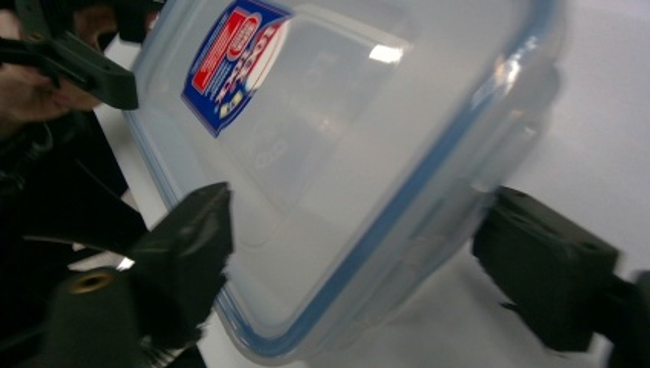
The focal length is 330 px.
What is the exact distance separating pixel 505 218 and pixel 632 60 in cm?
9.8

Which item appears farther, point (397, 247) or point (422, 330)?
point (422, 330)

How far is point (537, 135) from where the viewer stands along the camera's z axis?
0.126 m

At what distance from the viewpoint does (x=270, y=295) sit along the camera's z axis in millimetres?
171

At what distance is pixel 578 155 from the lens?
12.3cm

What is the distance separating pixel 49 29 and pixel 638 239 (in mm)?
275

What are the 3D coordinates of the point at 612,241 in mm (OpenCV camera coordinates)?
(96, 19, 110)

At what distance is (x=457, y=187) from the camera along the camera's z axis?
0.288ft

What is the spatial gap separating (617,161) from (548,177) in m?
0.021

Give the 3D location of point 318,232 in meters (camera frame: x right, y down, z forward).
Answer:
(-0.003, 0.024, 0.170)

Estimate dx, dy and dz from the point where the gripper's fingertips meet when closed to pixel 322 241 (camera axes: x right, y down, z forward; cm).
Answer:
(-0.9, 2.0, 5.5)

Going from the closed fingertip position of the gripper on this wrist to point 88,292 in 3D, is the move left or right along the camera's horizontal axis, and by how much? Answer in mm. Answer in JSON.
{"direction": "left", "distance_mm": 51}

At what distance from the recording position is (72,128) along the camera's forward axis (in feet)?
1.160

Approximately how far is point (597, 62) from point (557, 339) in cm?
11.6

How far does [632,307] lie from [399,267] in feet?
0.166

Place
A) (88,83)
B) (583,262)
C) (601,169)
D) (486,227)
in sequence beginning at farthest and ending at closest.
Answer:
(88,83), (601,169), (486,227), (583,262)

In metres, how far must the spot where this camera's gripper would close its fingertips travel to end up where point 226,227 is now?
0.042

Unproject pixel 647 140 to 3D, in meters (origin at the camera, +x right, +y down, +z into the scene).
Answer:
(0.112, -0.015, 0.114)

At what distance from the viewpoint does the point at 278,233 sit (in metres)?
0.182

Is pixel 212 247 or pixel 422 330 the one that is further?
pixel 422 330

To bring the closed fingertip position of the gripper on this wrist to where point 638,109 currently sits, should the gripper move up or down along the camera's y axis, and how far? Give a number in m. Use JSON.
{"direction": "up", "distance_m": 0.035}

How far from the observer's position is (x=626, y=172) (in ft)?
0.375

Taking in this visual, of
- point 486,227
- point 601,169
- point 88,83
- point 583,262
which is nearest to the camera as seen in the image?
point 583,262

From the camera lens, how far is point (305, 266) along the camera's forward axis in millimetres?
167

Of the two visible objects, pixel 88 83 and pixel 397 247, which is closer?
pixel 397 247

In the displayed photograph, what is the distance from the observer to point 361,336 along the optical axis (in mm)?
141

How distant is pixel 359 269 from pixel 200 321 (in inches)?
1.65
